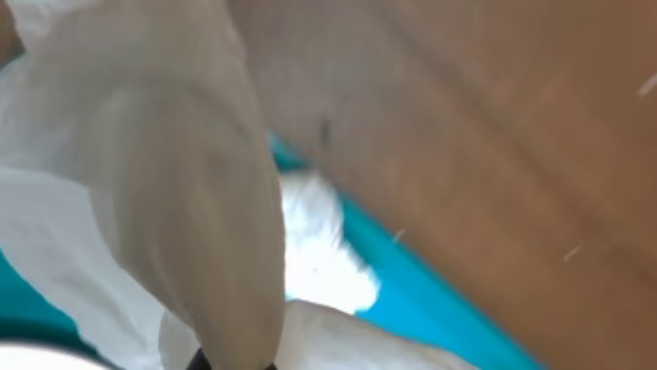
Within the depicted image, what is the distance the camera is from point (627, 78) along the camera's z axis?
1.010 feet

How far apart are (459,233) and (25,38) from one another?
0.211m

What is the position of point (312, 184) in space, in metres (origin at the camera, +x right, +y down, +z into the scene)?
(-0.008, -0.001, 0.267)

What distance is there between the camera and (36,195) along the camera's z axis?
23.0 centimetres

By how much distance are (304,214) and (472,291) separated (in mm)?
104

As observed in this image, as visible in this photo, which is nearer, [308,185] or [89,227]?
[89,227]

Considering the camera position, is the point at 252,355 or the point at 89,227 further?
the point at 89,227

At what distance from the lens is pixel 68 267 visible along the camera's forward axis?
239 mm

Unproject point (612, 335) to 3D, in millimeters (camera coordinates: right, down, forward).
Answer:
(144, 77, 344)

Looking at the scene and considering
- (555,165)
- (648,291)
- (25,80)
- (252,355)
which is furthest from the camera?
(648,291)

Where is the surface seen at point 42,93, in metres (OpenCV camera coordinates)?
(-0.111, -0.036, 0.225)

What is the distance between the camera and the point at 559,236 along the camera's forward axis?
31.9 cm

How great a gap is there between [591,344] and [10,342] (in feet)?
0.931

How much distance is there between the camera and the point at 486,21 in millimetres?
280

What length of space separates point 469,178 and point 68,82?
0.601 ft

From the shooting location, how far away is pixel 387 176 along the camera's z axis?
0.935 ft

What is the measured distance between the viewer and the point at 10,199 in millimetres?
229

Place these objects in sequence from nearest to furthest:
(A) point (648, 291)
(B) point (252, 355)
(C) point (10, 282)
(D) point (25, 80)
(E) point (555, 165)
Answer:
(B) point (252, 355)
(D) point (25, 80)
(C) point (10, 282)
(E) point (555, 165)
(A) point (648, 291)

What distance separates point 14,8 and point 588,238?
0.284 metres

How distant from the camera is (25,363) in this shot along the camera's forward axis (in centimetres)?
24.1

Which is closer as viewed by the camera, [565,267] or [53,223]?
[53,223]

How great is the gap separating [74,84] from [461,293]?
0.670 ft

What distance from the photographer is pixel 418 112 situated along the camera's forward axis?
28.2cm
